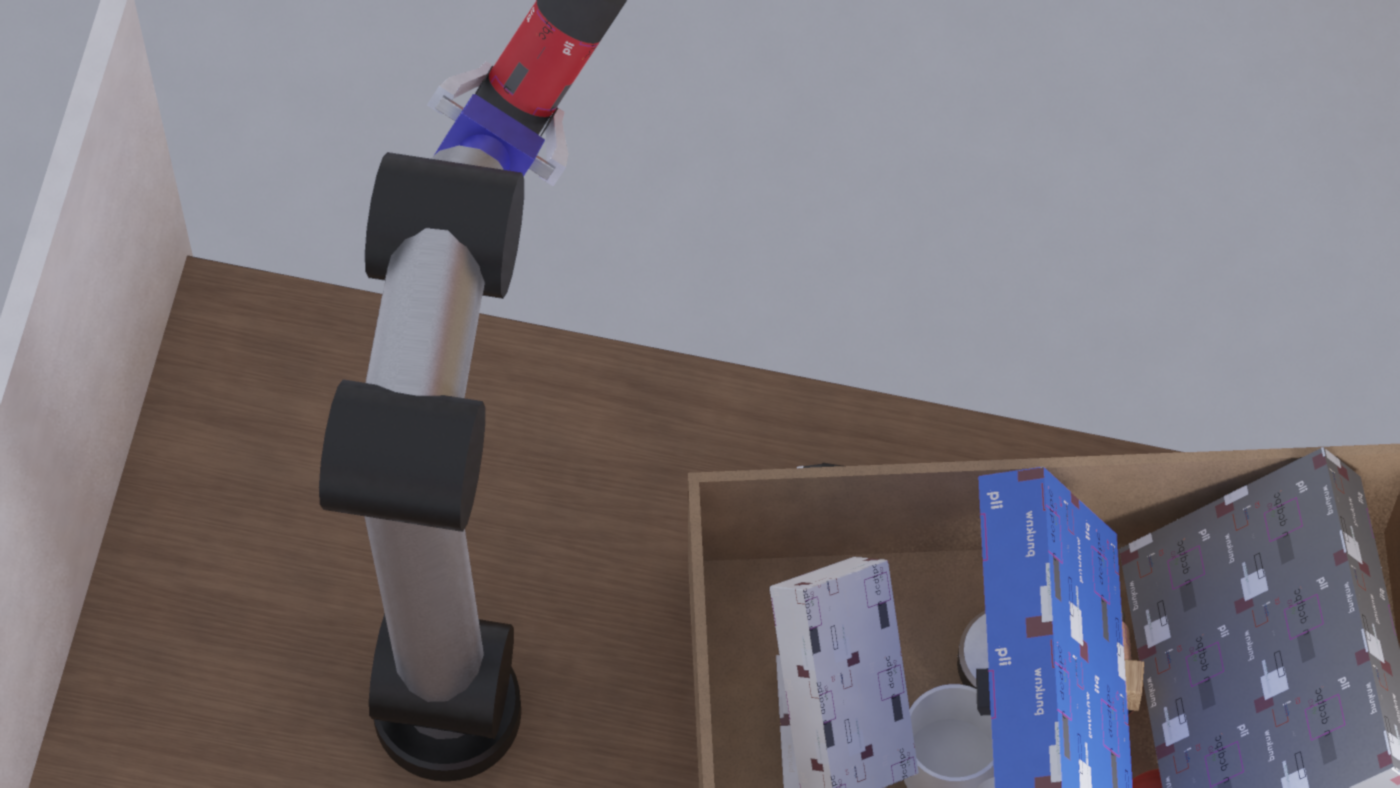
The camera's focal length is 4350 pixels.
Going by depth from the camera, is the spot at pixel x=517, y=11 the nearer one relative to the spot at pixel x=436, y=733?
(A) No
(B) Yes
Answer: A
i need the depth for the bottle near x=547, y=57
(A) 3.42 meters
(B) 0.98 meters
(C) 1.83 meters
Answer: A
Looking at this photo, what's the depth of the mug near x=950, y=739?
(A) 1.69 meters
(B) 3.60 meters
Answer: B
